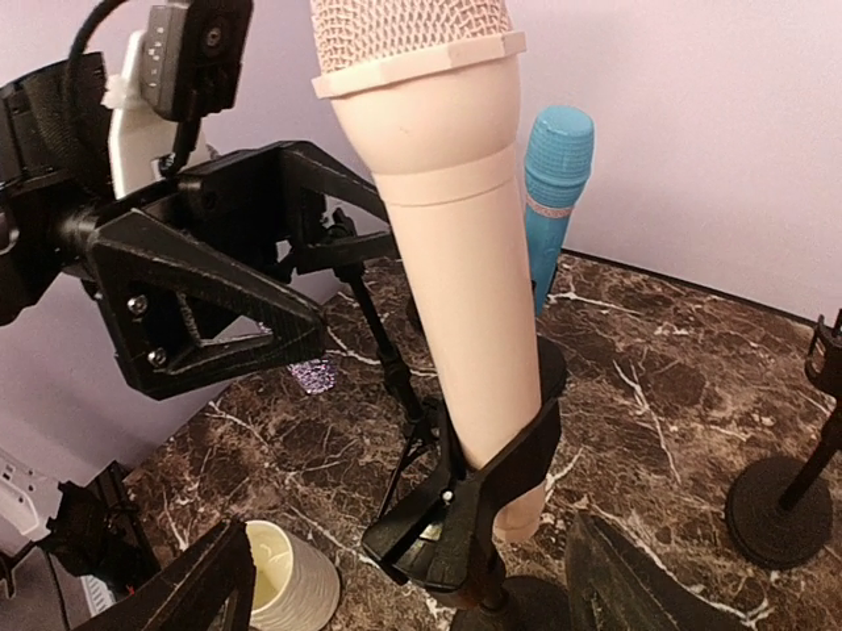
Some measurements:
Which side of the image would the black tripod stand at <779, 506> move toward on its way to the microphone at <559, 154>, the left or the right?
(A) right
(B) left
B
Is 30 centimetres of forward travel too little to carry the fingertips to the point where they line up with the black tripod stand at <779, 506>?
(A) Yes
(B) No
B
Would the gripper's fingertips be short of the microphone at <559, 154> after a 40 centimetres push forward?
(A) Yes
(B) No
B
gripper needs to close in on the black tripod stand at <779, 506> — up or down in the frame?
(A) down
(B) up
A
